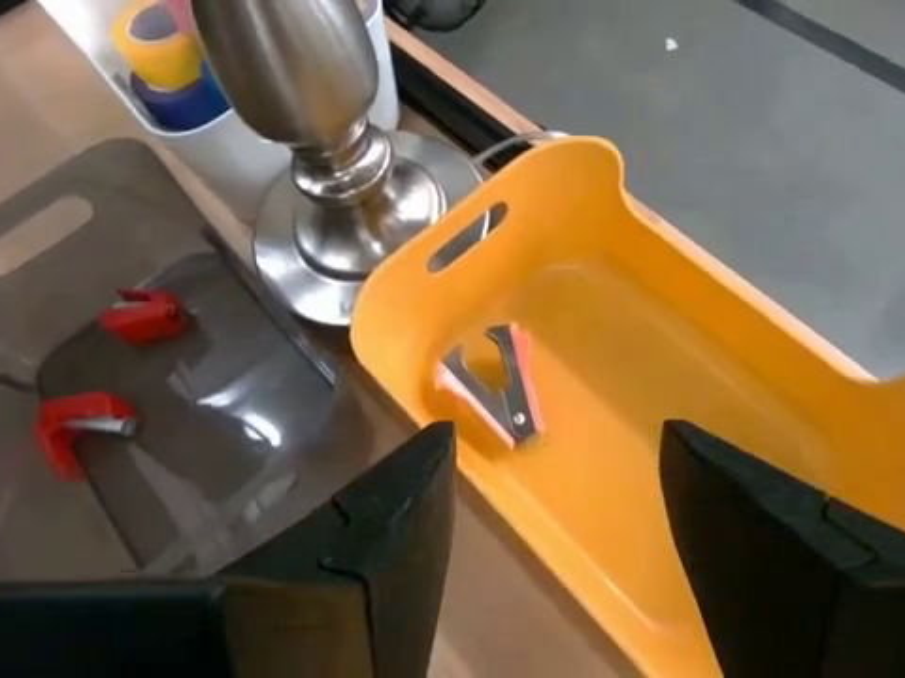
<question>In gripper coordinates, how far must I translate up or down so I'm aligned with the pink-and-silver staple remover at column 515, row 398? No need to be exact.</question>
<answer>The gripper's vertical error to the pink-and-silver staple remover at column 515, row 398, expressed in its own frame, is 3 inches down.</answer>
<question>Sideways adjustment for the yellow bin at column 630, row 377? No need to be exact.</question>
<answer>The sideways correction needed to align the end effector with the yellow bin at column 630, row 377 is 2 inches right.</answer>
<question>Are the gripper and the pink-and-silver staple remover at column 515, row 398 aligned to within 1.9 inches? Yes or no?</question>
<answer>No</answer>
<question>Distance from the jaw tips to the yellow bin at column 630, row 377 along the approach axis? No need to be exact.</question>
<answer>Measured along the approach axis, the fingertips are short of the yellow bin at column 630, row 377 by 7 inches.</answer>
